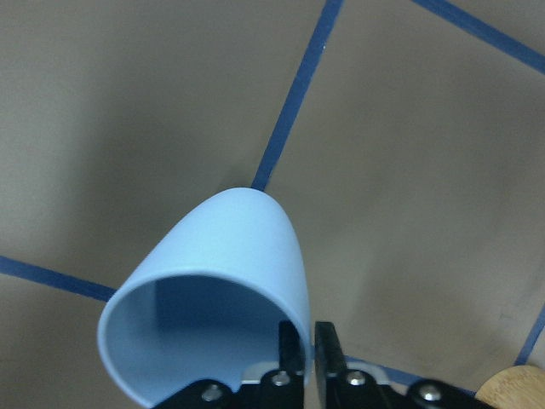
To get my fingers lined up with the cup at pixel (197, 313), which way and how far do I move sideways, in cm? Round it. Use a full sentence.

The TCP must translate sideways to align with the cup at pixel (197, 313), by 5 cm to the left.

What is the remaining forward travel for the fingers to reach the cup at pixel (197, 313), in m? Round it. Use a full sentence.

Counting only the direction the gripper points, the cup at pixel (197, 313) is ahead of the jaw tips by 0.05 m.

